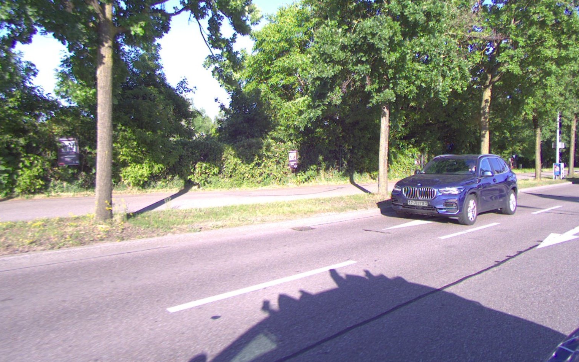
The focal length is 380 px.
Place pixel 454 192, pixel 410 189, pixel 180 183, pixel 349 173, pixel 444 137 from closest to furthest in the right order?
pixel 454 192, pixel 410 189, pixel 180 183, pixel 349 173, pixel 444 137

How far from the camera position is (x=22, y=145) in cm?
1025

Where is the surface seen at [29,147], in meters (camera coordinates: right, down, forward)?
(-8.42, -1.04, 11.68)

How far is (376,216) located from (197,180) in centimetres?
726

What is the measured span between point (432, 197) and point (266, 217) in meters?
4.05

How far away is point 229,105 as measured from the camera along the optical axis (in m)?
21.0

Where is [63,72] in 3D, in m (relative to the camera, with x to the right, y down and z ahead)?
(-7.14, -3.28, 11.33)

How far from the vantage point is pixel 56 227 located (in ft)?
23.2

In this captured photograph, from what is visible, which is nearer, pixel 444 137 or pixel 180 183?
pixel 180 183

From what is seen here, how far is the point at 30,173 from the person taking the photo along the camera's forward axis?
10.5 m

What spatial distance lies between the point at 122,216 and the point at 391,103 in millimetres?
11825

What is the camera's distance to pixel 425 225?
29.9 feet

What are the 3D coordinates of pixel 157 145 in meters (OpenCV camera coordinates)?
(-4.61, -1.18, 12.89)

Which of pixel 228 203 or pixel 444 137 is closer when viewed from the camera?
pixel 228 203

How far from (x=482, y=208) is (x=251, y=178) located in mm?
9163

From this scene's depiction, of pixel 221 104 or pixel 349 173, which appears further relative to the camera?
pixel 349 173

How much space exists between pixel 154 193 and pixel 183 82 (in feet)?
16.4

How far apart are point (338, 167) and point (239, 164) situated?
27.1 ft

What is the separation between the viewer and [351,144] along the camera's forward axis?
2071cm

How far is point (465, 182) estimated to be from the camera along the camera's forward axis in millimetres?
9424

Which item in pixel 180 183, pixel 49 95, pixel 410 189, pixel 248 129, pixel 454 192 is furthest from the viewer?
pixel 248 129

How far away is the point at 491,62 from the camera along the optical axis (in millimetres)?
20809

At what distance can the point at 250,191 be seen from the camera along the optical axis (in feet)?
47.5
